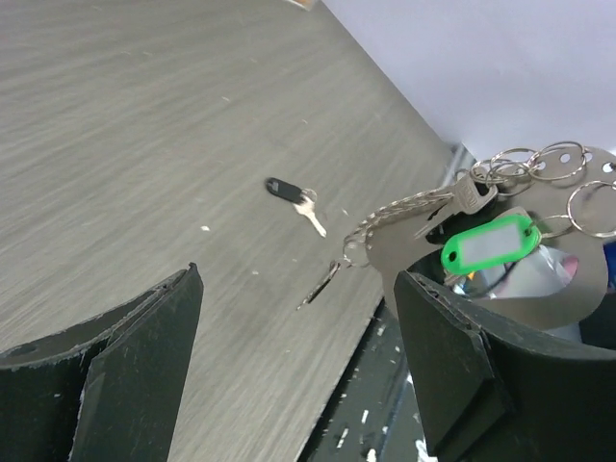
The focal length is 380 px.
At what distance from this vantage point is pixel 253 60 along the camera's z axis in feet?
1.634

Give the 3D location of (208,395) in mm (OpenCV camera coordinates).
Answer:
(-77, 124, 288)

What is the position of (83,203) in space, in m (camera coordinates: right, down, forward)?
(-0.178, -0.023, 0.296)

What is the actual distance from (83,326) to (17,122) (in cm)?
29.2

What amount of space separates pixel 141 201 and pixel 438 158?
0.531 meters

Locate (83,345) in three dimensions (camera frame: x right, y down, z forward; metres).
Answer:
(-0.045, 0.022, 0.075)

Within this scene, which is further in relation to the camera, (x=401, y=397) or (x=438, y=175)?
(x=438, y=175)

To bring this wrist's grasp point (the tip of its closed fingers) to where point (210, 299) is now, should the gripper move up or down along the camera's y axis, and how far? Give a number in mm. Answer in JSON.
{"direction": "down", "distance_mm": 39}

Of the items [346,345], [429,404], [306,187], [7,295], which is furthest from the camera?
[306,187]

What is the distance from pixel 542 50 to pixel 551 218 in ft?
1.880

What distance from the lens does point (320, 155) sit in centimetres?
49.1

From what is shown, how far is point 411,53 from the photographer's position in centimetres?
68.9

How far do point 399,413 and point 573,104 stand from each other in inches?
23.08

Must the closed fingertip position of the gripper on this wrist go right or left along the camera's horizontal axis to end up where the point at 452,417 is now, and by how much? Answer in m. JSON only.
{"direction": "right", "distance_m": 0.040}

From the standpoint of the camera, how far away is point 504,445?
0.249ft

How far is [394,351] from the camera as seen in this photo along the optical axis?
41.5 centimetres

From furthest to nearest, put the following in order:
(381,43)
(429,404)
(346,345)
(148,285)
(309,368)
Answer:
(381,43)
(346,345)
(309,368)
(148,285)
(429,404)

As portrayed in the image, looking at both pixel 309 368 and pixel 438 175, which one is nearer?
pixel 309 368

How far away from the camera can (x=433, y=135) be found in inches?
28.03

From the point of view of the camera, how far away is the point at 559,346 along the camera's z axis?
69 mm

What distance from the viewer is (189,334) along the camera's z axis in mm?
133

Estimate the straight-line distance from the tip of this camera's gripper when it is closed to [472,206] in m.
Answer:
0.106

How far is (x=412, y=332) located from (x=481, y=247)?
0.087 meters

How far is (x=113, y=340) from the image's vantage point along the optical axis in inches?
3.15

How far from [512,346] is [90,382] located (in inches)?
3.12

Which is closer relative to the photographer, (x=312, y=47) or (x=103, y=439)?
(x=103, y=439)

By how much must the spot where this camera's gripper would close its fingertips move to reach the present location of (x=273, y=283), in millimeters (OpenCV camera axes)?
(-31, 30, 216)
